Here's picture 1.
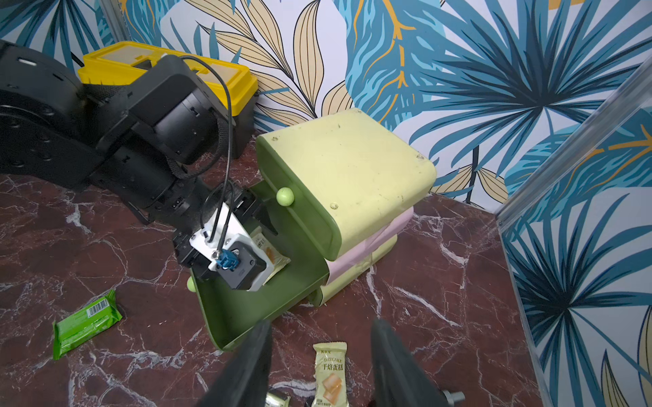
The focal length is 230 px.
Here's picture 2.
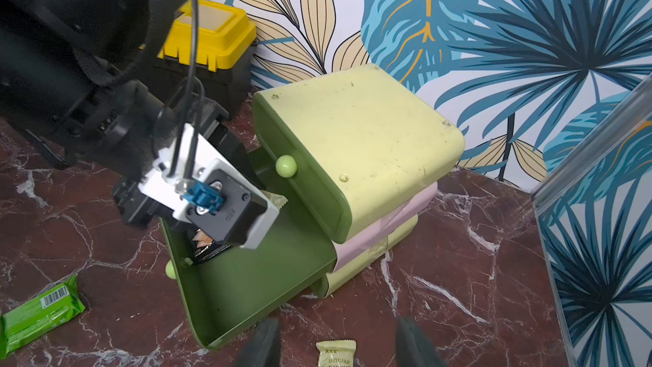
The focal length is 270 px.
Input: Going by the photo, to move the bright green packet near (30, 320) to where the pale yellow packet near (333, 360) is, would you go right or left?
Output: right
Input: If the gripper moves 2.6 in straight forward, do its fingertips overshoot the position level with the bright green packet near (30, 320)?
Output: no
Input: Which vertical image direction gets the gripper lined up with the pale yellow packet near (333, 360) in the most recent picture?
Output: down
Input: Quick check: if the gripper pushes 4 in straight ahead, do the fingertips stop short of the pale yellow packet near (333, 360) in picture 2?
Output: yes
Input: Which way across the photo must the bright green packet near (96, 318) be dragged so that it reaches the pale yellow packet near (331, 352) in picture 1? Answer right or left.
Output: right
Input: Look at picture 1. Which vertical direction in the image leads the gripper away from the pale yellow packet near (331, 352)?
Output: up
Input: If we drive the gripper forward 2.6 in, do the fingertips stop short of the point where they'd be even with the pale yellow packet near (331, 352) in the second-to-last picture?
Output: yes
